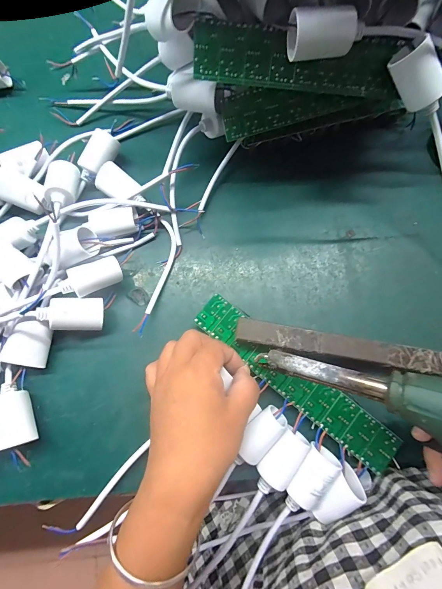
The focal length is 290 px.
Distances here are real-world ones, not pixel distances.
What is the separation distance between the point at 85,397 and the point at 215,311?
144 millimetres

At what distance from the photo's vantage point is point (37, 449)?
0.26 m

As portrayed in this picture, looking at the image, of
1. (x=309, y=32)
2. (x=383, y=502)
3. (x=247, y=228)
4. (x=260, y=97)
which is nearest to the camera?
(x=309, y=32)

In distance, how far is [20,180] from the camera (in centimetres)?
28.4

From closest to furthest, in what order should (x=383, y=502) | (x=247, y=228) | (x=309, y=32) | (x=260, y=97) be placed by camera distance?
(x=309, y=32), (x=383, y=502), (x=260, y=97), (x=247, y=228)

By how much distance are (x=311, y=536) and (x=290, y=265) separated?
23.2 cm

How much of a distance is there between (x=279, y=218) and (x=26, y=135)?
0.31 meters

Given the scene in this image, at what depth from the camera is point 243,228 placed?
31.7 cm

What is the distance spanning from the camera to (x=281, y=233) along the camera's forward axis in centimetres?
31.8

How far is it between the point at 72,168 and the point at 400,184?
0.35 metres

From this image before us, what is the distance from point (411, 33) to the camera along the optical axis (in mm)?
221

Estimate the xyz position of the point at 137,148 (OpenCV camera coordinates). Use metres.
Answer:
(-0.096, -0.168, 0.332)

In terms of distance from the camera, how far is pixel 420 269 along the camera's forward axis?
30.4cm

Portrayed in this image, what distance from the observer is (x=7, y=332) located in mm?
249

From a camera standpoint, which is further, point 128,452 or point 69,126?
point 69,126

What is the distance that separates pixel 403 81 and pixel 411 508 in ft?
1.04

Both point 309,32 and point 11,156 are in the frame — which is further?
point 11,156

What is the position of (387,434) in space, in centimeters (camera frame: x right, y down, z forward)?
(14.2, 11.9, 24.5)

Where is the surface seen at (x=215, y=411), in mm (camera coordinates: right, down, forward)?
(-4, 81, 198)

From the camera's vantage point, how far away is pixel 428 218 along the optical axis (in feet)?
1.03

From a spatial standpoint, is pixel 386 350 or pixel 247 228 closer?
pixel 386 350

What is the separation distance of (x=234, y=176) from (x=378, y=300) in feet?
0.67

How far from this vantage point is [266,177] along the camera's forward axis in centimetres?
33.2
